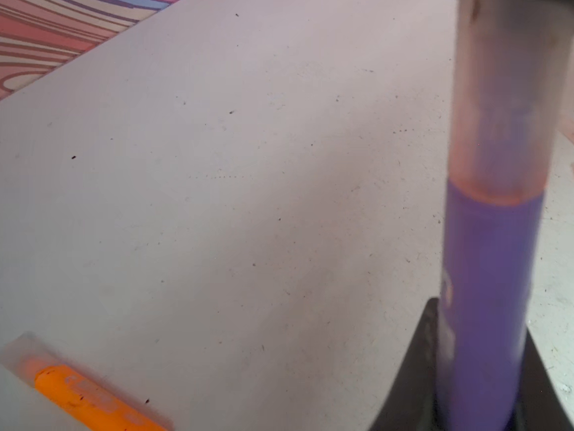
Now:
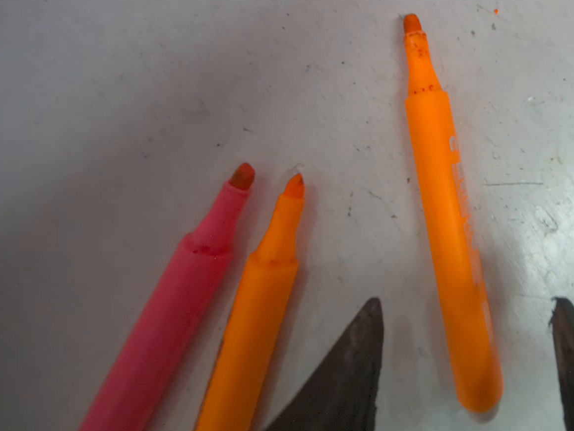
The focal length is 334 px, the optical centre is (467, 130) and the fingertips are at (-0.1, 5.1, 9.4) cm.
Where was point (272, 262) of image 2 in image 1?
out of view
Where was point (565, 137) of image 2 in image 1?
[554, 335]
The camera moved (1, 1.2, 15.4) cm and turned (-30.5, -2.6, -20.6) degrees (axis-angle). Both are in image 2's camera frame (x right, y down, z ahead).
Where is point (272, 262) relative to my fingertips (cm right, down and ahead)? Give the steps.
Match in image 1: out of view, so can't triangulate
Depth ~ 10.1 cm
Right of the camera ~ -5.9 cm
Down from the camera ~ 3.8 cm
From the fingertips = (right, down, depth) - fingertips = (-5.9, 3.8, 10.1) - (-0.1, 5.1, 9.4) = (-5.8, -1.3, 0.7) cm
Would the fingertips close on that exact spot? no
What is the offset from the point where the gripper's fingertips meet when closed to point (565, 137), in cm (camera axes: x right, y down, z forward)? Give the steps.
Match in image 1: (554, 335)
Lens distortion: small, but non-square pixels can throw off triangulation
Depth ~ 12.0 cm
Right of the camera = (x - centre x) * depth / focal length = (565 - 467) * 12.0 / 334 = 3.5 cm
Down from the camera = (y - centre y) * depth / focal length = (137 - 130) * 12.0 / 334 = 0.3 cm
From the fingertips = (right, down, depth) - fingertips = (3.5, 0.3, 12.0) - (-0.1, 5.1, 9.4) = (3.6, -4.8, 2.6) cm
Would the fingertips close on that exact spot? no
